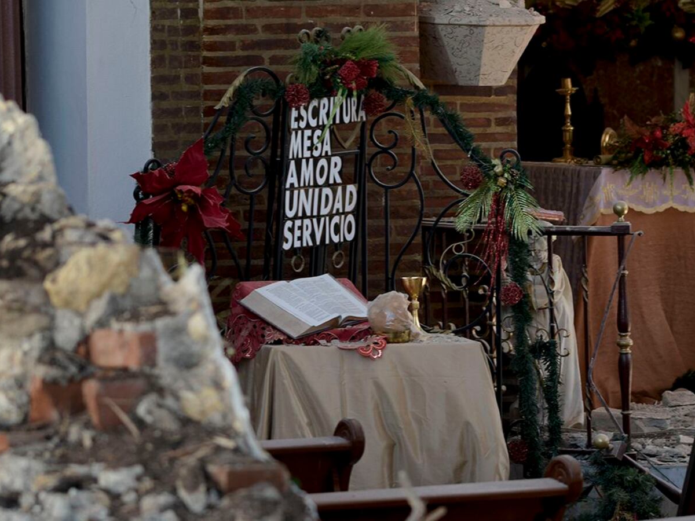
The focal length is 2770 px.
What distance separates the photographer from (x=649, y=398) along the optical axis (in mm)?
13199

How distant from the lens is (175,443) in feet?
9.37

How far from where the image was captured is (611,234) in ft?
33.0

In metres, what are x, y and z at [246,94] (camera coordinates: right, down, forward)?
(-0.38, -0.63, 10.46)

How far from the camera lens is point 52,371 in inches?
115

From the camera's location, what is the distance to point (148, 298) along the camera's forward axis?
9.65 ft

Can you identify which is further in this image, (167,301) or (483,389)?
(483,389)

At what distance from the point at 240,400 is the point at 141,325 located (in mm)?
133

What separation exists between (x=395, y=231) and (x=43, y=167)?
28.6 ft

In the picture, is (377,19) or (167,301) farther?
(377,19)

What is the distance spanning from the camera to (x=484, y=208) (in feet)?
32.8

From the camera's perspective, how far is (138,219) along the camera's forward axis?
9.41 m

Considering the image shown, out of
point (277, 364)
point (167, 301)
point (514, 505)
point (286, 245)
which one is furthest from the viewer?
point (286, 245)

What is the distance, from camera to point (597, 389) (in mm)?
12675

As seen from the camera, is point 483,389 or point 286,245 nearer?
point 483,389

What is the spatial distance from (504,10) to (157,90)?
1.95 m

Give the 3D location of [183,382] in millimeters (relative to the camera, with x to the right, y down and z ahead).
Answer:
(-171, 128, 2882)

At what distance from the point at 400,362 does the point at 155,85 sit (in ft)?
7.29

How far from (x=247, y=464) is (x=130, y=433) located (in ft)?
0.52

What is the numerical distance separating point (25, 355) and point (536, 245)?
26.2 ft

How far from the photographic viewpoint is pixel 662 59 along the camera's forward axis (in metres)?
19.0

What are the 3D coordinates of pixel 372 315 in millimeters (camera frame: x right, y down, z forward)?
(82, 179, 9047)

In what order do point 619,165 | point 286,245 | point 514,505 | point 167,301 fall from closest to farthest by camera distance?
point 167,301
point 514,505
point 286,245
point 619,165
